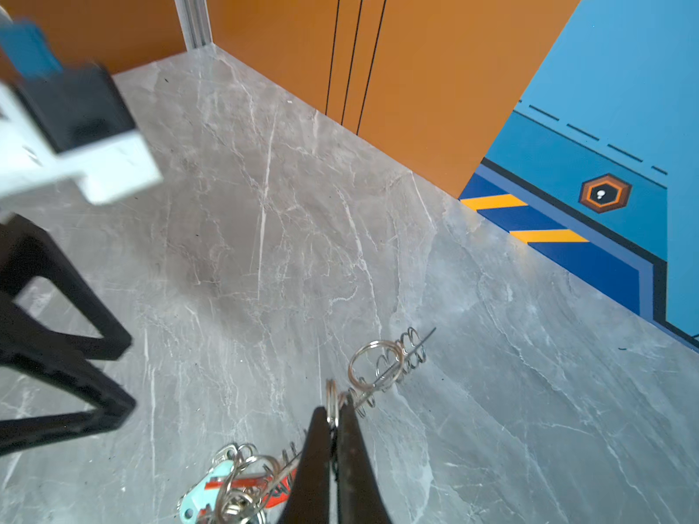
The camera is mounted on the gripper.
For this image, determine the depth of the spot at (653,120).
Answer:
30.1 cm
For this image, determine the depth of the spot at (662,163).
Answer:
31.6 cm
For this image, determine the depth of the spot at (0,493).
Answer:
21.5 cm
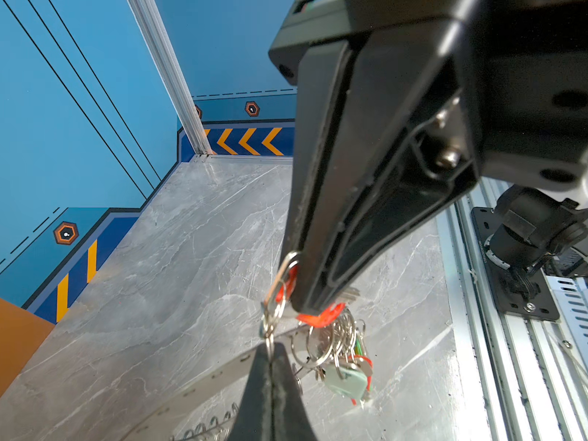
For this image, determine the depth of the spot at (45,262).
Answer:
43.1 cm
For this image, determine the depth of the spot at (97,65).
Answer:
49.1 cm
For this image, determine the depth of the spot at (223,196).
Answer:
64.2 cm
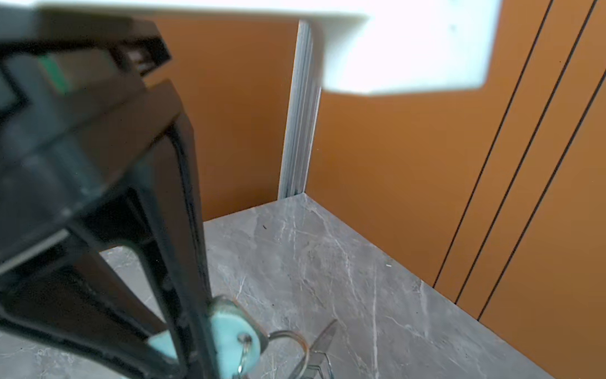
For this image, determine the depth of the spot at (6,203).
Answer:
4.5 cm
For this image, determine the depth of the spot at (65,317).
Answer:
9.3 cm
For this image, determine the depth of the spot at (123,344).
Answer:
10.2 cm
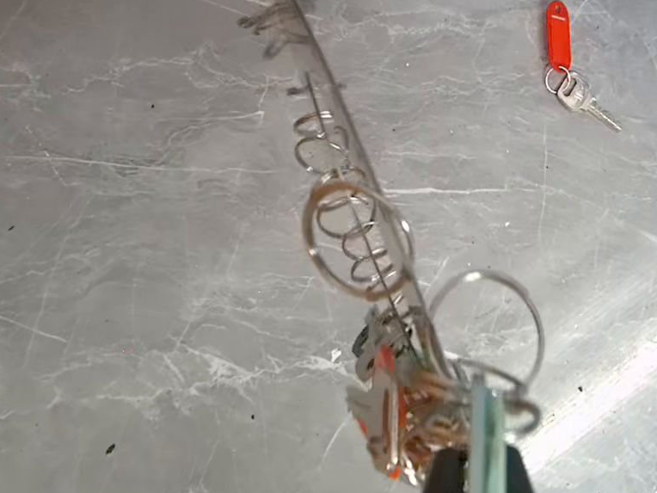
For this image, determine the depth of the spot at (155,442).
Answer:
40.8 cm
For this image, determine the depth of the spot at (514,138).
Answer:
37.8 cm
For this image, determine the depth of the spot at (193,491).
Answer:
40.8 cm
